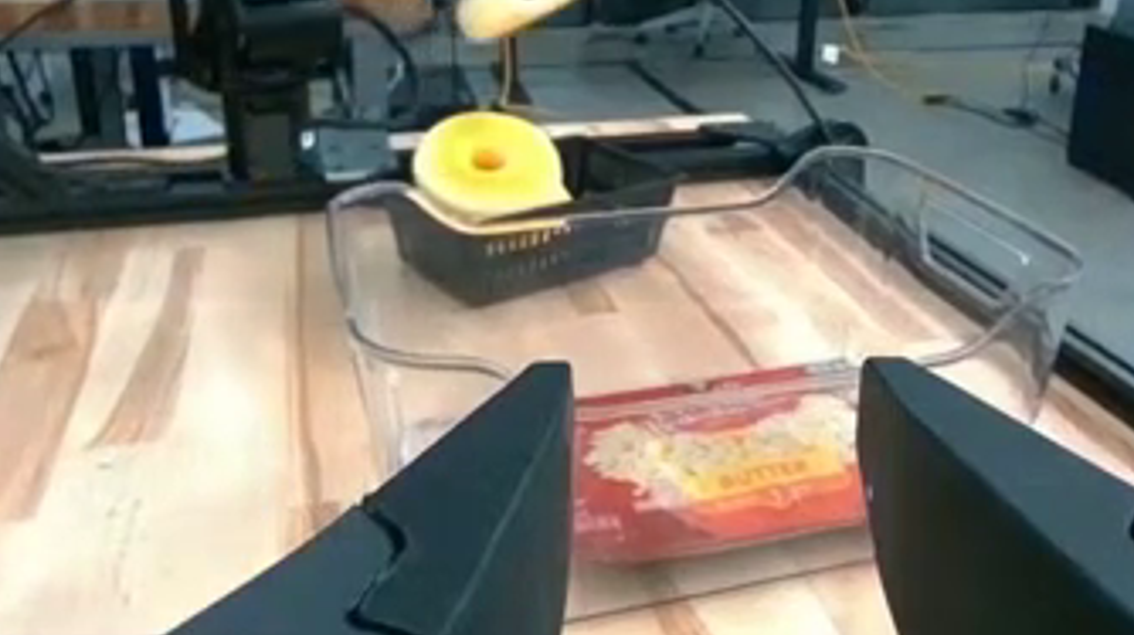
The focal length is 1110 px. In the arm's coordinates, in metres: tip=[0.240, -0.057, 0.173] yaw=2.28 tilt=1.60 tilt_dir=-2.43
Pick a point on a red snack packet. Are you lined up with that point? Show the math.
Red snack packet: pixel (714, 460)
Spot straight below the gripper: below the image
Offset right in the image: about 0.014 m
Offset up in the image: about 0.266 m
Image right, in the arm's axes = (cos(yaw), sin(yaw)) = (cos(2.28), sin(2.28)) = (-0.651, 0.759)
Image up, in the arm's axes = (-sin(yaw), cos(yaw)) = (-0.759, -0.651)
Move = offset right * image right + offset up * image up = 0.014 * (-0.651, 0.759) + 0.266 * (-0.759, -0.651) = (-0.211, -0.163) m
New position = tip + move = (0.240, -0.057) + (-0.211, -0.163) = (0.029, -0.220) m
Distance to move = sqrt((-0.211)^2 + (-0.163)^2) = 0.267 m
Lined up (within 0.02 m)? 0.267 >= 0.02, so no
